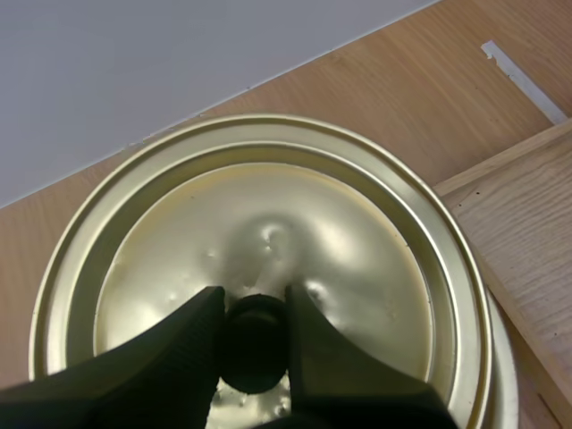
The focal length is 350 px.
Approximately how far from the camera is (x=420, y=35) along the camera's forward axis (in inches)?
11.50

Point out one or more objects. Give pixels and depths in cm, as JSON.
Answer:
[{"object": "golden metal lid", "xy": [295, 215], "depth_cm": 14.2}]

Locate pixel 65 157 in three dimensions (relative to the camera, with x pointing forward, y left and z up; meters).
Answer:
(0.271, 0.178, 0.044)

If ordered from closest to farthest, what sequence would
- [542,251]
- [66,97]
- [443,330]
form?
[443,330] → [542,251] → [66,97]

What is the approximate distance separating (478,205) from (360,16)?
7.15 inches

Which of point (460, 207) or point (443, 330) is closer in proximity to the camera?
point (443, 330)

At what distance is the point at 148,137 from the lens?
0.28m

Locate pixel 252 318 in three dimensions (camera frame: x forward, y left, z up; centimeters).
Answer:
(11.3, 1.3, -3.4)

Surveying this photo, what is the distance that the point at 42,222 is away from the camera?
26.3 cm

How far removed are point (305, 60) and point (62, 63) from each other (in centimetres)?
19.4

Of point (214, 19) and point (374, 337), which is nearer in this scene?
point (374, 337)

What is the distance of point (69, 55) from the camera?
27.2 centimetres

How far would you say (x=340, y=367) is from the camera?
0.07m

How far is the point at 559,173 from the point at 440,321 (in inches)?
6.84

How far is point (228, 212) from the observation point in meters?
0.14

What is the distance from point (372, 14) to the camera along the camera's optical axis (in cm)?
28.9

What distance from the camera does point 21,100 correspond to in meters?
0.27

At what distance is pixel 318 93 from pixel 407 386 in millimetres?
255
